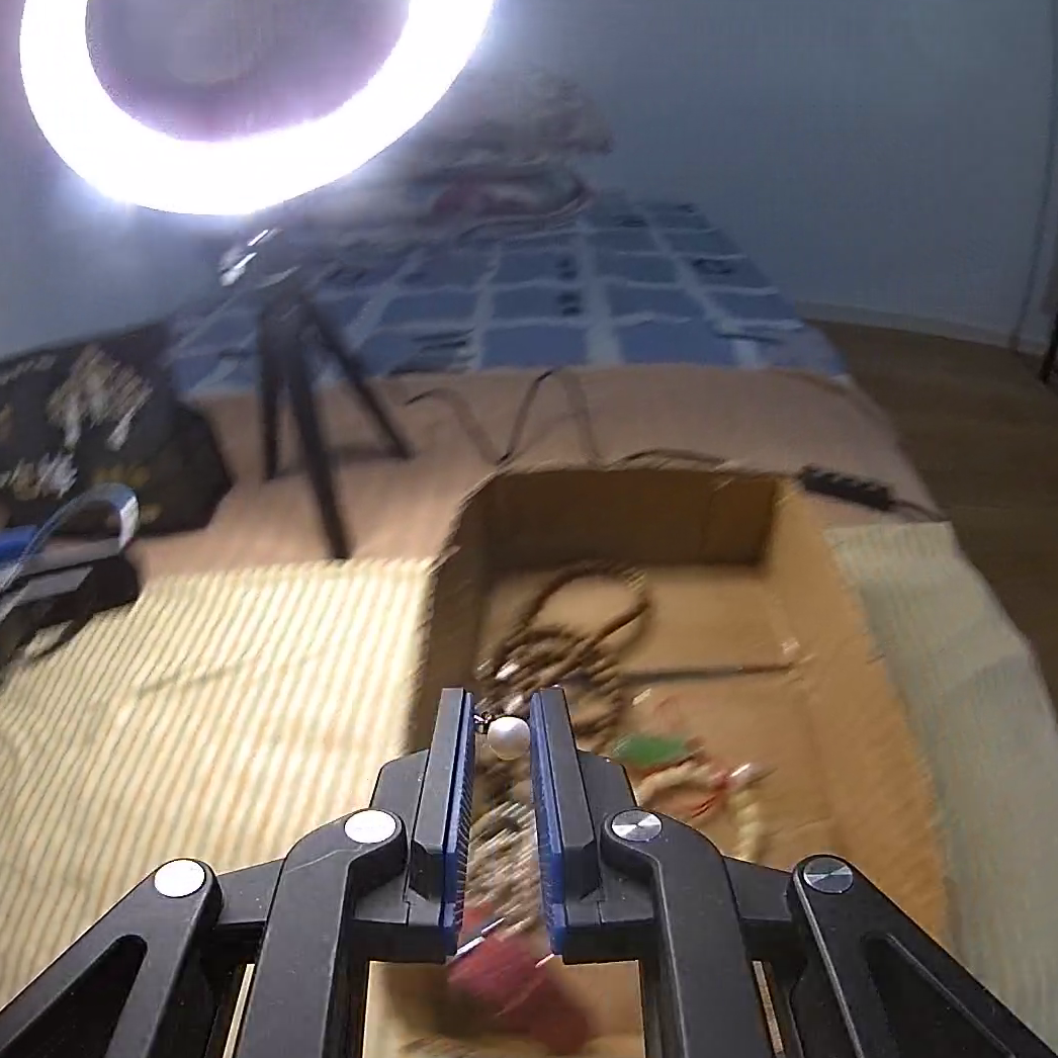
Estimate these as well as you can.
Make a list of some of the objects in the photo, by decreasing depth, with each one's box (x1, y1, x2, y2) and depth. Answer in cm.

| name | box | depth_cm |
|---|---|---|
| blue plaid blanket | [172, 194, 846, 394] | 80.0 |
| black power strip | [796, 466, 897, 512] | 38.0 |
| black tripod | [257, 270, 412, 559] | 33.8 |
| green pendant | [611, 732, 693, 770] | 25.1 |
| beige bracelet | [636, 760, 767, 863] | 23.2 |

